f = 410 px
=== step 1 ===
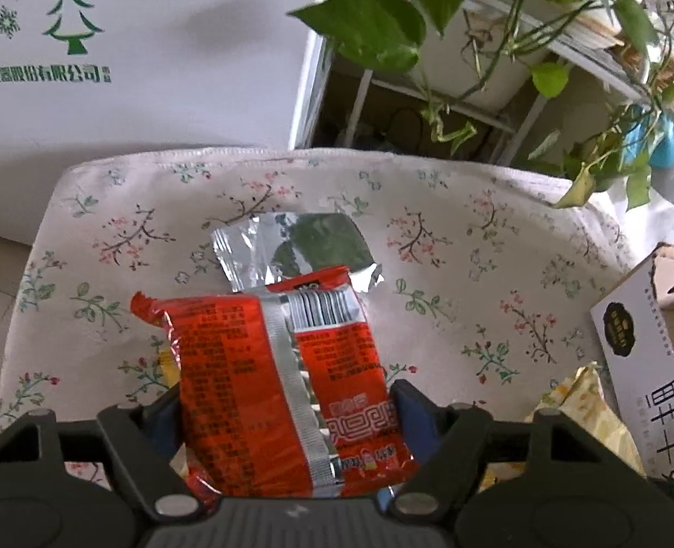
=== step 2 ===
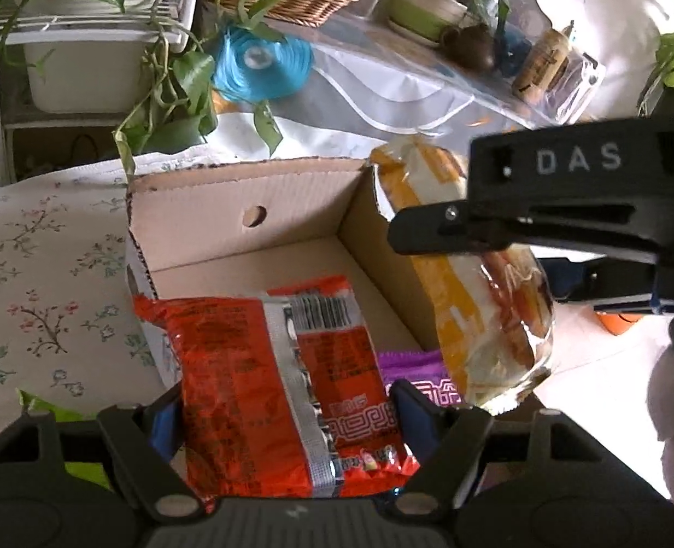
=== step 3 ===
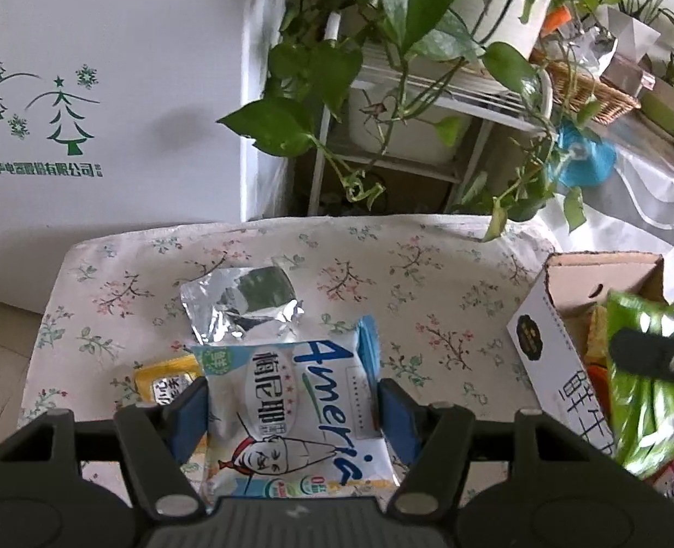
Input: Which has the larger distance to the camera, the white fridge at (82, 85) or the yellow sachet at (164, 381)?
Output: the white fridge
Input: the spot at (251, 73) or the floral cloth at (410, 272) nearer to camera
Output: the spot at (251, 73)
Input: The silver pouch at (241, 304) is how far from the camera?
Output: 29.1 cm
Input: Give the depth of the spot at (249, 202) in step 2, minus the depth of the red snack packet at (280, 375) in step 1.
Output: 14.4 cm
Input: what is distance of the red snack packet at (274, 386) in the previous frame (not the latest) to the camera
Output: 12.2 cm
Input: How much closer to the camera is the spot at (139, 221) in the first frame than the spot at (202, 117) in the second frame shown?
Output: 9.3 cm
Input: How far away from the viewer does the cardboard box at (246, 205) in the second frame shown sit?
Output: 27.1 cm
